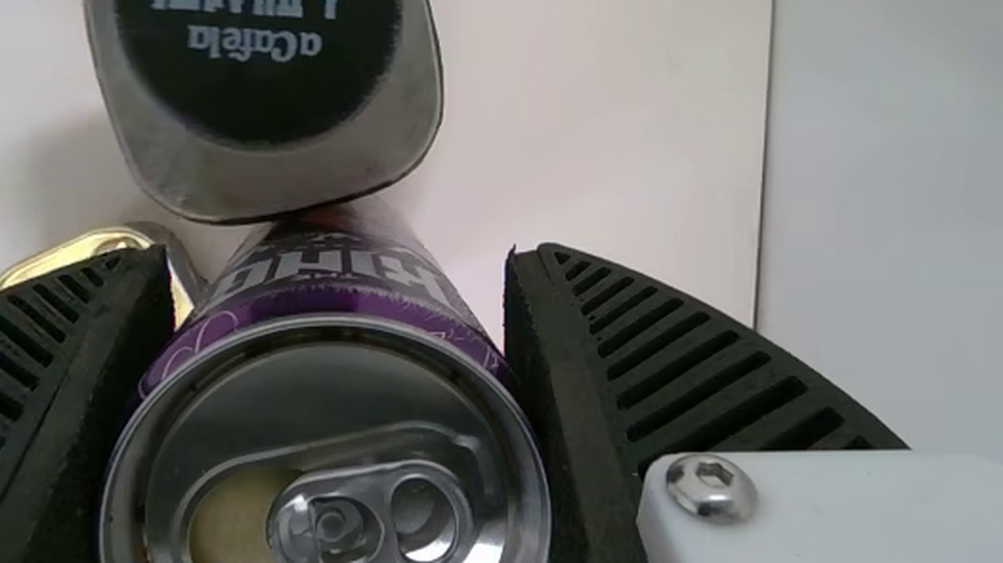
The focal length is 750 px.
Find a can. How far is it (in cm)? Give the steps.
Location: (327, 504)
Edges: (121, 437), (532, 437)
Apparent size = 532 - 121 = 411 px
Actual size ≈ 4.8 cm
Depth = focal length × actual size / apparent size = 750 × 4.8 / 411 = 8.8 cm
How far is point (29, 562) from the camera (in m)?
0.07
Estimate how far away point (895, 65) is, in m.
0.23
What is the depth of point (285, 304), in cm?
9.3
